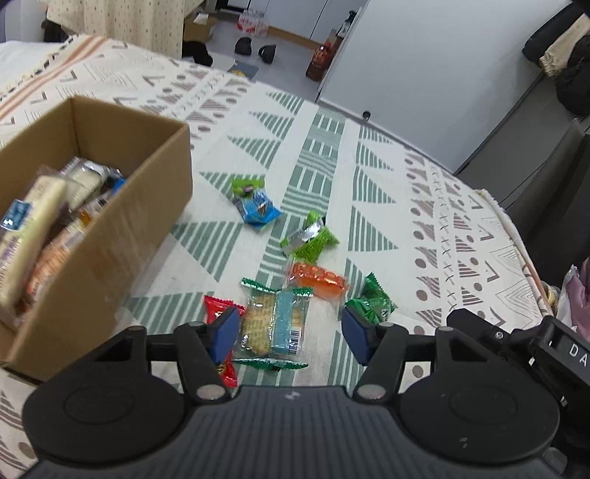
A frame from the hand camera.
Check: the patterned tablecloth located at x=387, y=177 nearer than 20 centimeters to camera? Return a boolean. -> false
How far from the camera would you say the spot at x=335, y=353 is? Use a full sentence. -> The spot at x=335, y=353 appears at a camera distance of 22.5 centimeters.
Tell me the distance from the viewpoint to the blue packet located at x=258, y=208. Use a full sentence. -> The distance between the lens and the blue packet located at x=258, y=208 is 26.4 centimeters.
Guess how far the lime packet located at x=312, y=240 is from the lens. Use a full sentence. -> The camera's distance to the lime packet located at x=312, y=240 comes out to 26.0 centimeters.
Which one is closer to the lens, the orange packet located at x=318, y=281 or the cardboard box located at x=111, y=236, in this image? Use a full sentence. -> Measured from the camera, the closer of the orange packet located at x=318, y=281 and the cardboard box located at x=111, y=236 is the cardboard box.
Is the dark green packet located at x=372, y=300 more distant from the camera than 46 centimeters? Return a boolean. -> false
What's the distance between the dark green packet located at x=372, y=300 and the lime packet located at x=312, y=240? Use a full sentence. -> The 3D distance between the dark green packet located at x=372, y=300 and the lime packet located at x=312, y=240 comes to 8.1 centimeters.
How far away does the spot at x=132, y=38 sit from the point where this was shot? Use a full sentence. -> In this image, the depth of the spot at x=132, y=38 is roughly 49.9 centimeters.
